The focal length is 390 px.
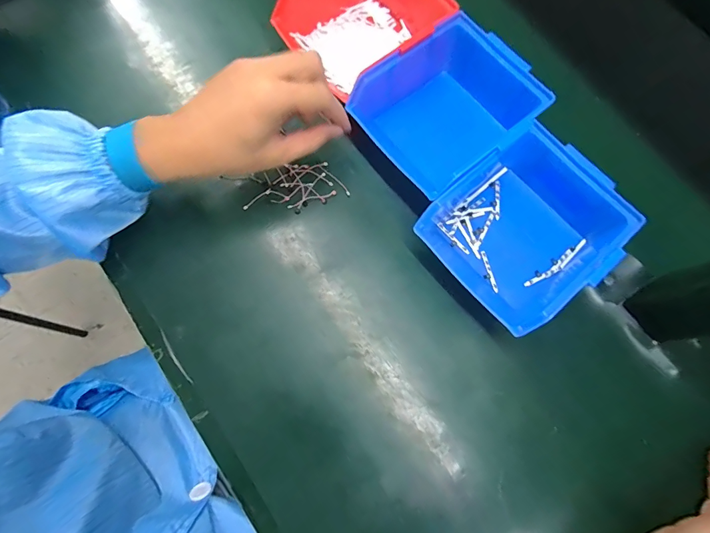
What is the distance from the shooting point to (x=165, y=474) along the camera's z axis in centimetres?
37.3

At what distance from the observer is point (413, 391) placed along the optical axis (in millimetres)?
329

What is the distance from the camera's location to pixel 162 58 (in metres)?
0.41

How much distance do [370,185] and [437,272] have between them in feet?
0.35

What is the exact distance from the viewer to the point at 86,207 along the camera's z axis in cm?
28.0

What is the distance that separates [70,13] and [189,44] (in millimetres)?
146

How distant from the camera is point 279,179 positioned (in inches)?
14.72

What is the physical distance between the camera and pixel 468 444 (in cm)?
32.0

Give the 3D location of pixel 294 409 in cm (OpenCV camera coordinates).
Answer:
(-5.0, 11.8, 32.6)

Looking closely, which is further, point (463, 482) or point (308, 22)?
point (308, 22)

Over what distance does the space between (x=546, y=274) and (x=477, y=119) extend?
0.17 m

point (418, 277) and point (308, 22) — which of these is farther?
point (308, 22)

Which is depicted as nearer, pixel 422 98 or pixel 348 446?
pixel 348 446

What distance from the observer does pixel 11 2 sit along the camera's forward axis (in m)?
0.44

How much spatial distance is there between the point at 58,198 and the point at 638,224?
42.1 centimetres

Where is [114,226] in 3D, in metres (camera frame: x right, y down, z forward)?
(-0.193, -0.032, 0.316)

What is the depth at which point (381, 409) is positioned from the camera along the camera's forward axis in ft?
1.07

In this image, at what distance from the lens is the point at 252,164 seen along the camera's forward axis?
30.3cm

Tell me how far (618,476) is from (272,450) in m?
0.28

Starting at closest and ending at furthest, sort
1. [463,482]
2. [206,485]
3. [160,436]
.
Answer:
1. [463,482]
2. [206,485]
3. [160,436]

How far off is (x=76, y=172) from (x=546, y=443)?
412mm

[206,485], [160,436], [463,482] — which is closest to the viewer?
[463,482]

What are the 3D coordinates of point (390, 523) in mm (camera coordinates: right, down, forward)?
(27, 198, 304)
